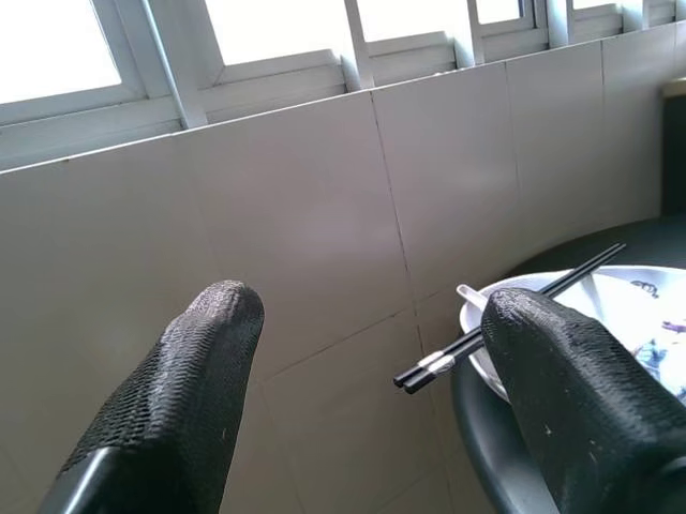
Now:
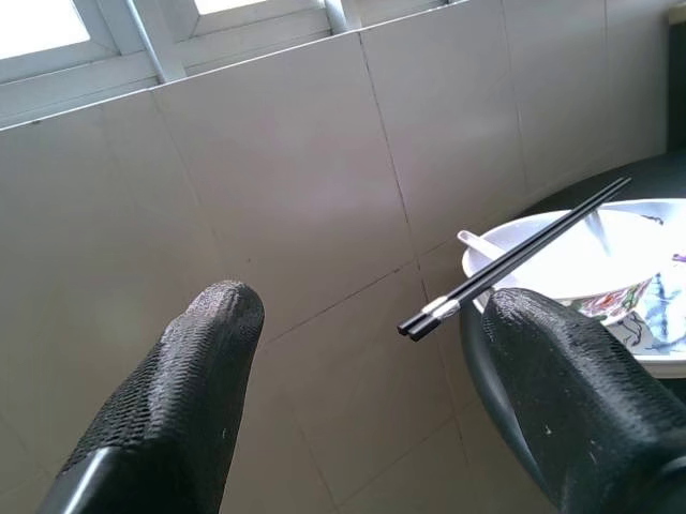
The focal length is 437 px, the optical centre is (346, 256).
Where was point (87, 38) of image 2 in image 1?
[119, 81]
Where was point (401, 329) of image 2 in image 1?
[397, 381]
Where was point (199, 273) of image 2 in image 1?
hidden
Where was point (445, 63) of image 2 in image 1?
[451, 123]
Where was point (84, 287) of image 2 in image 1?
[91, 317]
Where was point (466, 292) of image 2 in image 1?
[462, 349]
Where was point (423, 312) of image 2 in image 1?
[419, 365]
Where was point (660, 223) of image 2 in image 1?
[654, 290]
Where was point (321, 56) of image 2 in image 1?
[335, 111]
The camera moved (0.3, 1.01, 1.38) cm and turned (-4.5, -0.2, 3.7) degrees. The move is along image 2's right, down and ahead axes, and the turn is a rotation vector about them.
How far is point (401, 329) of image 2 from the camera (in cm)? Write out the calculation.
In image 1: (397, 381)
Lens distortion: small
With the camera's turn undone = (397, 381) rotated by (4.5, 0.2, -3.7) degrees = (404, 341)
Shift in y = 341 - 329 = 12 px
Pixels from centre = 341 - 256 = 85 px
Depth = (focal length * move down - pixels from centre * move ahead) / shift = (437 * 1.01 - 85 * 1.38) / 12 = (441.37 - 117.3) / 12 = 324.07 / 12 = 27.0 cm
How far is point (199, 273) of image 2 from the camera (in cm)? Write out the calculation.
In image 1: hidden, so can't triangulate
Estimated depth ~ 37.1 cm
